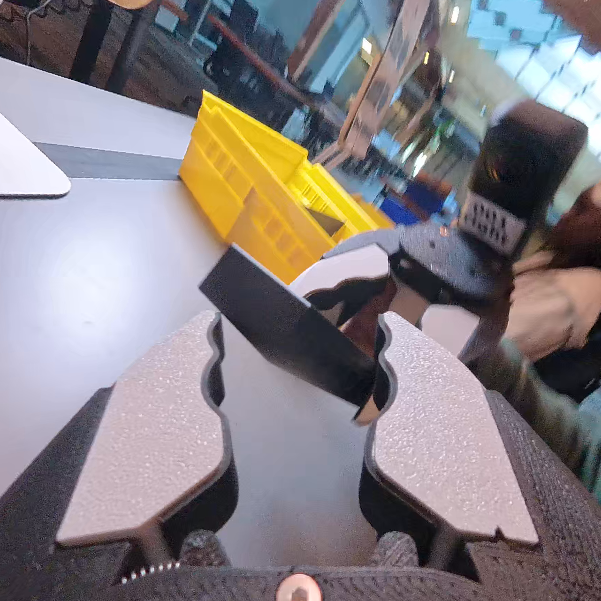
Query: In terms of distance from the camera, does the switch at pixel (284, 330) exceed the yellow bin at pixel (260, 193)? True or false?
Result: false
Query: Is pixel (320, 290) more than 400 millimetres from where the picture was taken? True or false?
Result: false
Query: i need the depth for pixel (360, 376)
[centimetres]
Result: 16.8
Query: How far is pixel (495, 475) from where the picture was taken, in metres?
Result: 0.068
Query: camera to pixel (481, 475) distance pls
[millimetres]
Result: 68
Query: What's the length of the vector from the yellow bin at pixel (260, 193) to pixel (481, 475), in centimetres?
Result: 38.7
